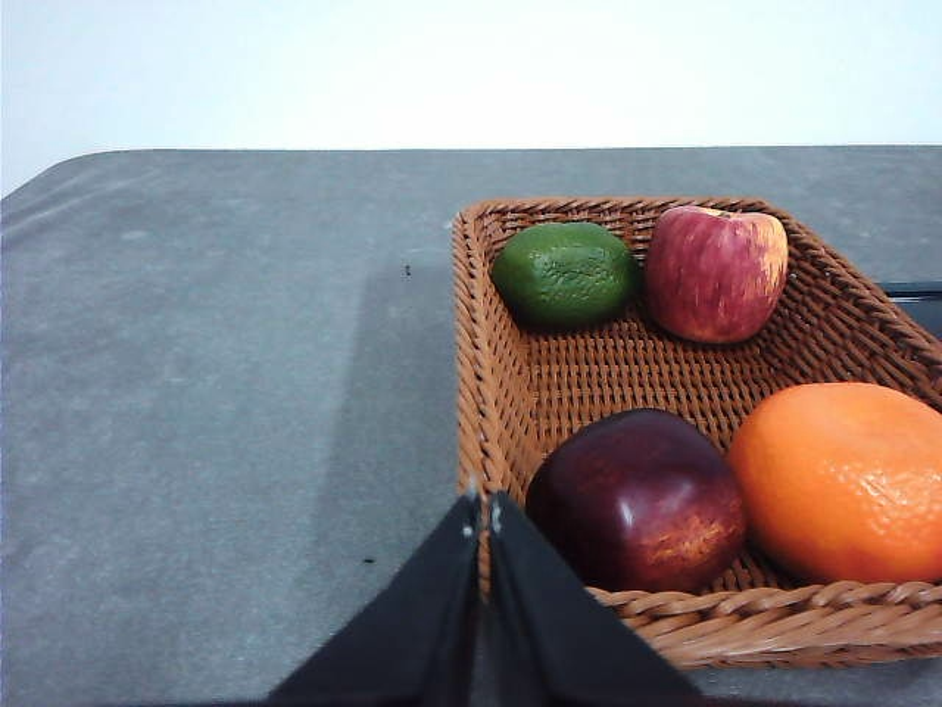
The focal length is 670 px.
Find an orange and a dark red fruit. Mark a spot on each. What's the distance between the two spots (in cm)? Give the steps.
Orange: at (842, 480), depth ≈ 20.6 cm
Dark red fruit: at (636, 500), depth ≈ 19.8 cm
Gap across the image ≈ 6.5 cm
Depth gap = 20.6 - 19.8 = 0.8 cm
Distance = sqrt(gap across the image^2 + depth gap^2) = sqrt(6.5^2 + 0.8^2) = 6.5 cm
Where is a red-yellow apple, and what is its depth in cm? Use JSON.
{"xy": [717, 271], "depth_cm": 33.0}
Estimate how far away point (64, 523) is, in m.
0.27
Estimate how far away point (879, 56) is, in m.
0.70
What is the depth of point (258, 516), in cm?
27.9
